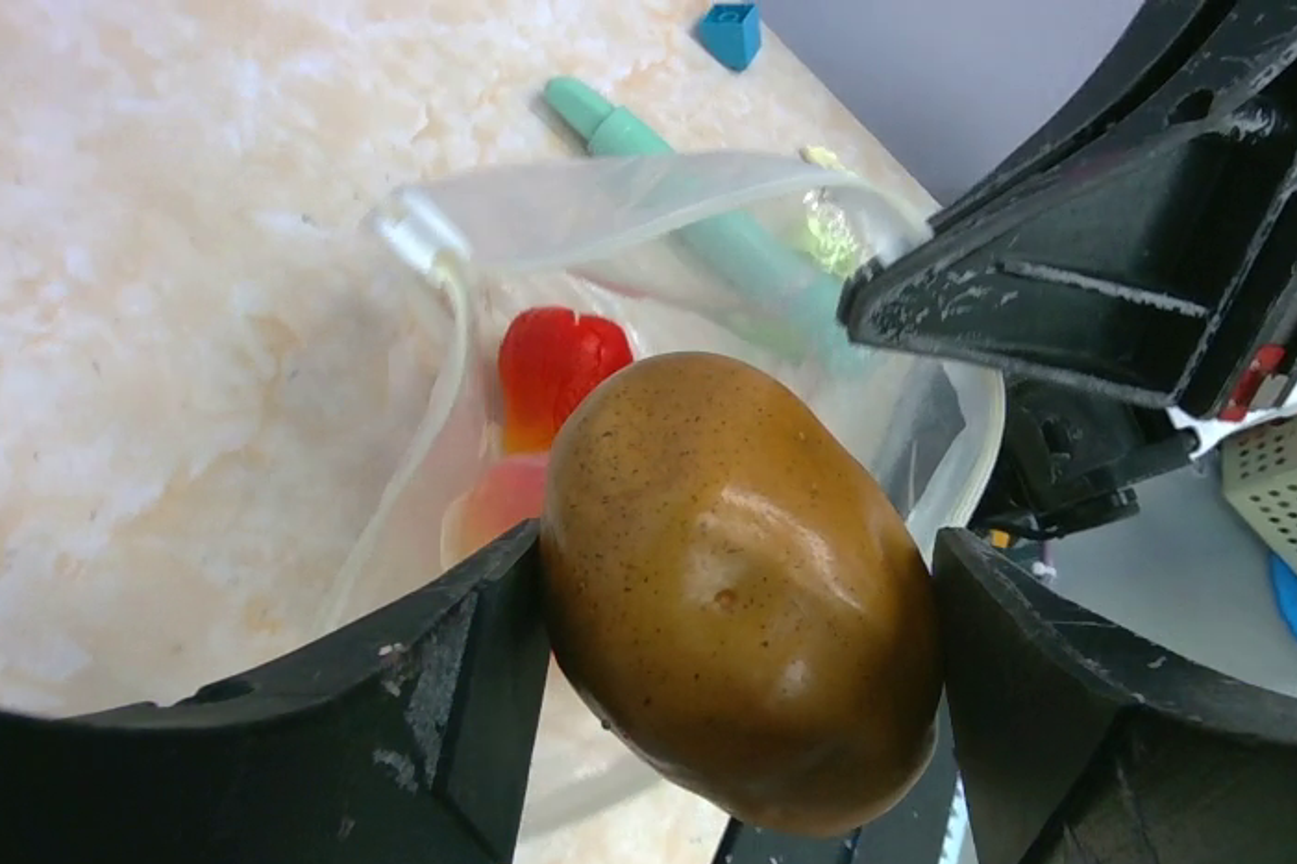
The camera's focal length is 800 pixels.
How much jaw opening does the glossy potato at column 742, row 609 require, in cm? About 8 cm, judging by the image.
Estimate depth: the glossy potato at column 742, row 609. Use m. Approximately 0.11 m.
